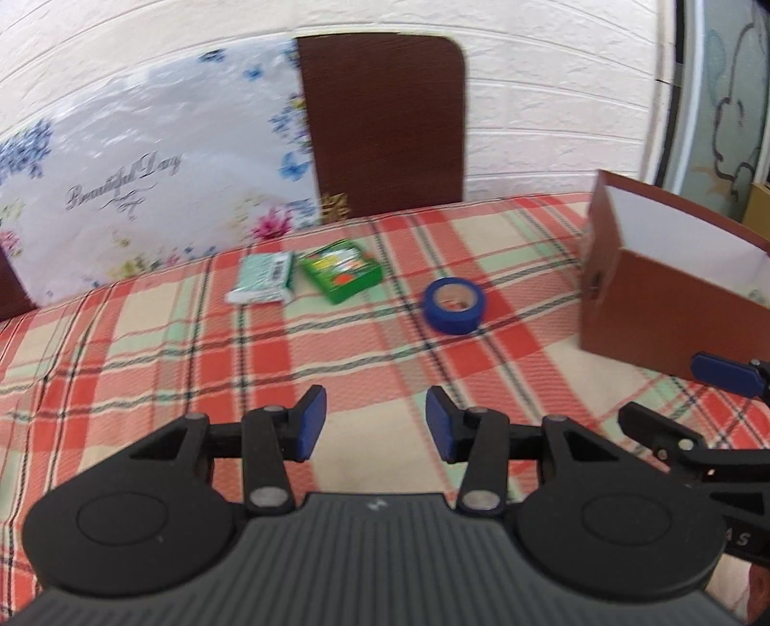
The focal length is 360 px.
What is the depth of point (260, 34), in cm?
28.5
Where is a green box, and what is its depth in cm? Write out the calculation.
Location: (340, 270)
Endpoints: (312, 284), (369, 254)
Size in the image = √((369 − 312)² + (284 − 254)²) = 64 px
Real size ≈ 6.0 cm
Distance = focal length × real size ÷ size in the image = 360 × 6.0 ÷ 64 = 33.8 cm
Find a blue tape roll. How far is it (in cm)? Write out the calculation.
Location: (455, 306)
Endpoints: (420, 302), (485, 310)
Size in the image = √((485 − 420)² + (310 − 302)²) = 65 px
Real size ≈ 5.4 cm
Distance = focal length × real size ÷ size in the image = 360 × 5.4 ÷ 65 = 29.9 cm
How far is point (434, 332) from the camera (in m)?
0.289
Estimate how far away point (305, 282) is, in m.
0.336
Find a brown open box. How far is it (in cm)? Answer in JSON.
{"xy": [674, 299], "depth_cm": 18.8}
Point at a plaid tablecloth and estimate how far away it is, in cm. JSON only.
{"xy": [145, 347], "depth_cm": 27.8}
